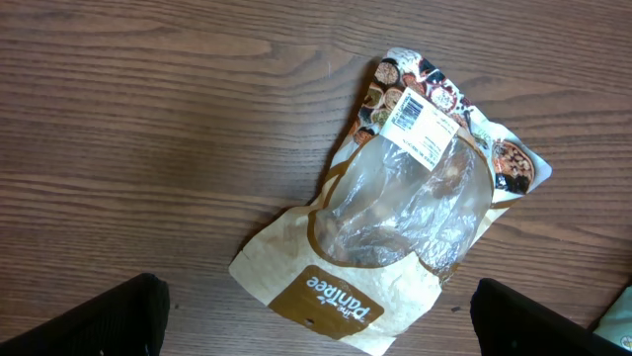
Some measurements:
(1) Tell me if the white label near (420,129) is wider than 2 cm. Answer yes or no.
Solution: yes
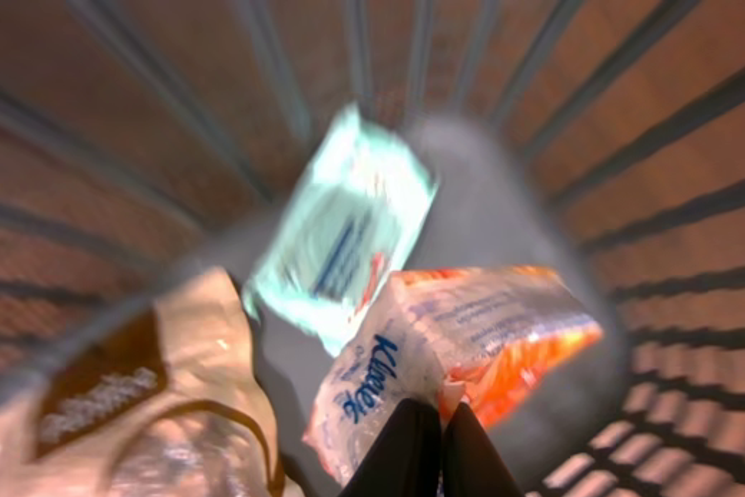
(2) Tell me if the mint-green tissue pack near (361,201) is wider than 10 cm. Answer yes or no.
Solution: no
